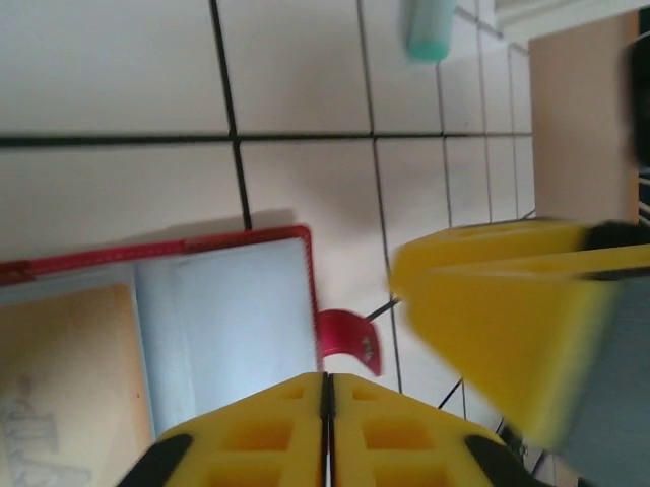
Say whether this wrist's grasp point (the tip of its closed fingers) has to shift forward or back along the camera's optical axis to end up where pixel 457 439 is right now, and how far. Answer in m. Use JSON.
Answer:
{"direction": "back", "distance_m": 0.031}

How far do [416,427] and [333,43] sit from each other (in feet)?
0.609

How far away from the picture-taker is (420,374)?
0.276 meters

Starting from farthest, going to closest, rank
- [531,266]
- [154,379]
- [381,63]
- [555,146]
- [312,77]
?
1. [555,146]
2. [381,63]
3. [312,77]
4. [154,379]
5. [531,266]

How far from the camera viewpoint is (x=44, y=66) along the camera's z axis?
10.5cm

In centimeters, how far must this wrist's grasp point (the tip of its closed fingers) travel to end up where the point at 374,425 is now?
2.5

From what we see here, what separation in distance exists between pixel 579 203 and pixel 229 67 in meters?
0.562

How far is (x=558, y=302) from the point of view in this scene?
0.247 feet

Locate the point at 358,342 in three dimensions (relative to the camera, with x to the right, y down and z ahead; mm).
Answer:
(16, 45, 186)

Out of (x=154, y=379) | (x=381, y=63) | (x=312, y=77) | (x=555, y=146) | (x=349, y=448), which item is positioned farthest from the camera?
(x=555, y=146)

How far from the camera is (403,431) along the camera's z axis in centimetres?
7.2

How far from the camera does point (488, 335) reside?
84mm

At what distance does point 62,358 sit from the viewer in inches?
3.91

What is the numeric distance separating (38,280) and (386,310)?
18.1 cm

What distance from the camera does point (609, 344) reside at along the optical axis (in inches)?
2.91

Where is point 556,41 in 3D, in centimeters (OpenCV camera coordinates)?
(31.2, -27.4, 53.2)

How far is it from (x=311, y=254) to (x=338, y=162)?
50 mm

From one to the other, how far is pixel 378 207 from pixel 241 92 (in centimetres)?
10.6

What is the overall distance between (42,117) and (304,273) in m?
0.104

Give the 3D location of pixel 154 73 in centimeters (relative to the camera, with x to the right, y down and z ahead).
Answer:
(-5.4, -5.6, 12.9)

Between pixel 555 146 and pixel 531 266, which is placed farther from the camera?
pixel 555 146

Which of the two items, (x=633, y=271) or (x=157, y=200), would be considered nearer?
(x=633, y=271)

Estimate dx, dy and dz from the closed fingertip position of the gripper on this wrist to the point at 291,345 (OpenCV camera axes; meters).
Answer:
(-0.014, 0.007, 0.071)

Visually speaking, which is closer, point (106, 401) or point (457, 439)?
point (457, 439)

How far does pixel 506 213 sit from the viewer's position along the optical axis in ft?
1.425

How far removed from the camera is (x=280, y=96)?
0.564 ft

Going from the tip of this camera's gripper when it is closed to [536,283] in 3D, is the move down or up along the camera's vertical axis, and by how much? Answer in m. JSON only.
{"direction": "up", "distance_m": 0.027}
